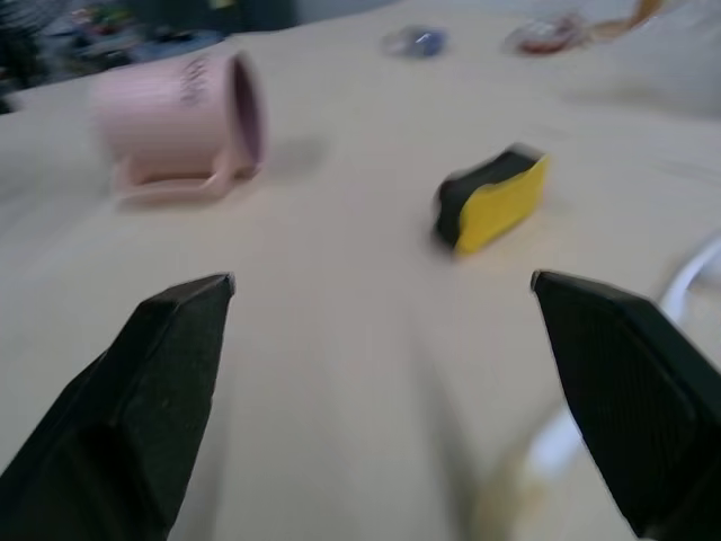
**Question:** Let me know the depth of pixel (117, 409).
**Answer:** I'd estimate 56 mm.

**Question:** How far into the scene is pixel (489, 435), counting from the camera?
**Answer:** About 144 mm from the camera.

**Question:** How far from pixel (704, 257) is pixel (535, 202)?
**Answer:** About 80 mm, straight-line.

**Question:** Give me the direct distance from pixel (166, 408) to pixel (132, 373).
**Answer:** Straight line: 9 mm.

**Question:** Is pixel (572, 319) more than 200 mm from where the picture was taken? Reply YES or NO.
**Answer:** NO

